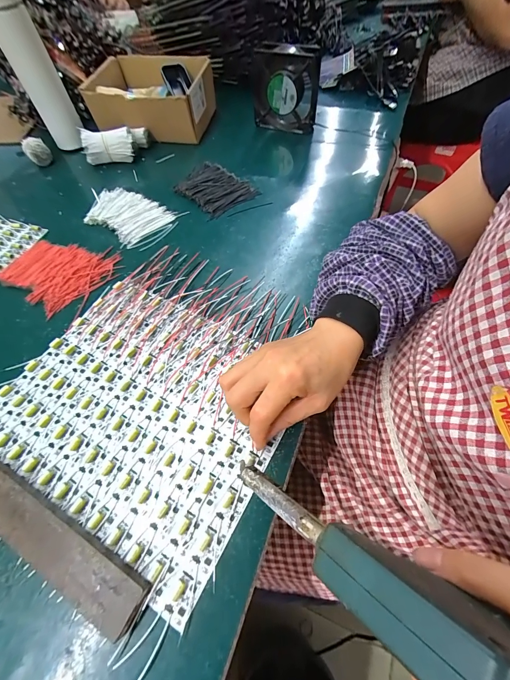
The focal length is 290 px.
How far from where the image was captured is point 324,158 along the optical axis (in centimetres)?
54.6

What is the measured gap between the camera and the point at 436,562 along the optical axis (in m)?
0.167

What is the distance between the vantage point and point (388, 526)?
311 millimetres

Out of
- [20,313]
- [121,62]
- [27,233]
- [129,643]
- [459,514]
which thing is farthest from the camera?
[121,62]

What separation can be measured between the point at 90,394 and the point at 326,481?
282mm

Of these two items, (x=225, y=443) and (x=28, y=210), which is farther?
(x=28, y=210)

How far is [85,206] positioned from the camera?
506mm

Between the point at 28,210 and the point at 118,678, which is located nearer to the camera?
the point at 118,678

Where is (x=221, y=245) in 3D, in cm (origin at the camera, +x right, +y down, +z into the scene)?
(-5.1, -14.2, 43.5)

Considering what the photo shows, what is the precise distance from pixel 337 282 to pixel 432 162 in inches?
45.37

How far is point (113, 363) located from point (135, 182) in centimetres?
39.7

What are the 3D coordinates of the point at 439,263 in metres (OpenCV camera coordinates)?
(0.197, -0.082, 0.309)

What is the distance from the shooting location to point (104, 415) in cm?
30.0

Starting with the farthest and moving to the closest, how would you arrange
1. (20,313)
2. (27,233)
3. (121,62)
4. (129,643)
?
1. (121,62)
2. (27,233)
3. (20,313)
4. (129,643)

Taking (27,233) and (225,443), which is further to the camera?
(27,233)

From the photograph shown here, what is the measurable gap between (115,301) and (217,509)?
0.921 feet

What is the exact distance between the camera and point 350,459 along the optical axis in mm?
335

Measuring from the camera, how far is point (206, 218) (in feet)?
1.547

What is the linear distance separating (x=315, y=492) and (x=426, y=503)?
0.123 m

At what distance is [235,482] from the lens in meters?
0.262

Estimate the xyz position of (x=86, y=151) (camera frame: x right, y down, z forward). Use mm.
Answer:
(-321, -360, 553)

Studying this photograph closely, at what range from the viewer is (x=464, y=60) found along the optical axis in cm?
84.1

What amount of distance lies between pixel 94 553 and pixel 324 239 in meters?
0.440
